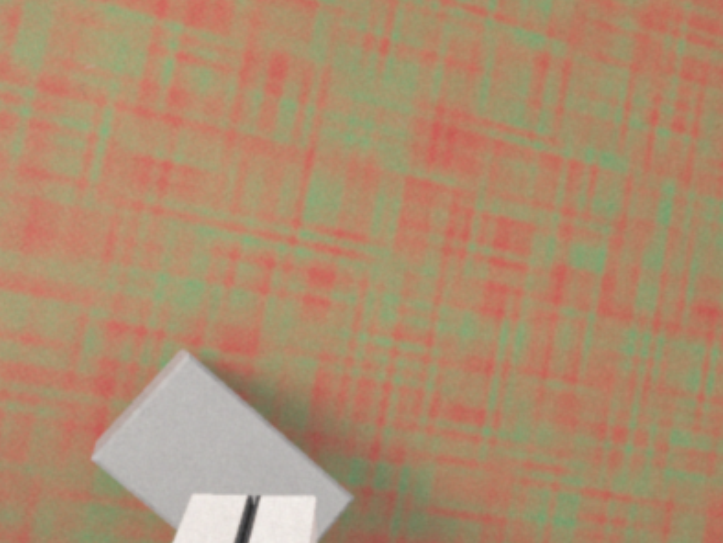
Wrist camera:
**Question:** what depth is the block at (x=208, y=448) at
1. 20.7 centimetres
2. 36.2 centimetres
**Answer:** 1

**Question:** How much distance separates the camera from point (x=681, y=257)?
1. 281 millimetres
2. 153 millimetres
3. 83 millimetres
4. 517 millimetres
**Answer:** 1

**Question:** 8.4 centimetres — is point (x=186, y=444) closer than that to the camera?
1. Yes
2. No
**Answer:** 2

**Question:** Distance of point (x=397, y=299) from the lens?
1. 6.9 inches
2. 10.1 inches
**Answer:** 2

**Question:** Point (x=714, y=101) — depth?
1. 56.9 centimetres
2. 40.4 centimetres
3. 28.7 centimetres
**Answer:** 3

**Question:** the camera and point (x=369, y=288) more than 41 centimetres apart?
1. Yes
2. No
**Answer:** 2

